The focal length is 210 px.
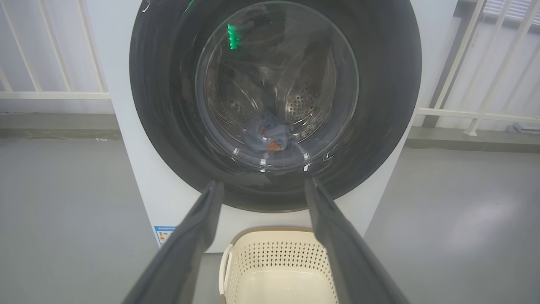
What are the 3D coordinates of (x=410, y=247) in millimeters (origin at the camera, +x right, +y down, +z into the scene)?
(469, 286, 688)

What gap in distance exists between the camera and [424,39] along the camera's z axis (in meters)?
0.353

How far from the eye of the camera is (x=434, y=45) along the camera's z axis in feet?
1.175

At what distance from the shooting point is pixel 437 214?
0.849 m

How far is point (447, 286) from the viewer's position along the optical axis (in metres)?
0.570

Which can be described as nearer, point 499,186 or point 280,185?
point 280,185

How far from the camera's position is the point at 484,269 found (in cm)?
62.6

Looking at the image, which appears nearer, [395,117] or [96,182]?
[395,117]

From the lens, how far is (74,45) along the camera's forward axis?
38.89 inches

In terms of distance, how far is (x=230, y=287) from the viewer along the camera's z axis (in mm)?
447

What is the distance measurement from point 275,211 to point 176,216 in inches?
9.79

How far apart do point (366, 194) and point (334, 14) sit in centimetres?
40.6

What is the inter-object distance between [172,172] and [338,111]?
1.211ft

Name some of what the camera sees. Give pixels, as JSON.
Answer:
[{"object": "drum", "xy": [304, 105]}]

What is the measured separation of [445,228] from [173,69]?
3.378ft

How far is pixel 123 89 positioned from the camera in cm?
35.1

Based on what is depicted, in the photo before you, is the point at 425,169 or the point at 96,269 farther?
the point at 425,169

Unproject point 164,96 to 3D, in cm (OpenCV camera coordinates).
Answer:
(-18.5, -11.5, 34.4)
